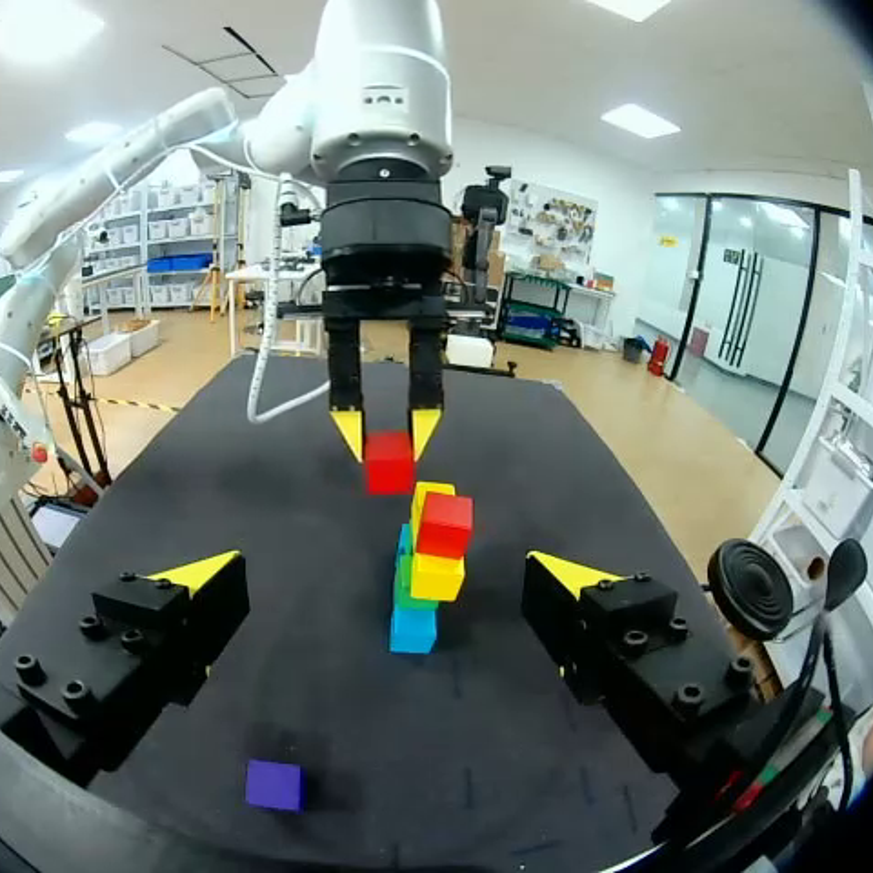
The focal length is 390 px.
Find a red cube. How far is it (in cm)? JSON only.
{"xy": [446, 519], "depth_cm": 22.2}
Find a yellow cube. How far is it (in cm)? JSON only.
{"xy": [437, 577], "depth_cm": 22.6}
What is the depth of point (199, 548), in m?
0.31
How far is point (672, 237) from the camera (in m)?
3.37
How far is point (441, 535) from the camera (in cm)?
22.3
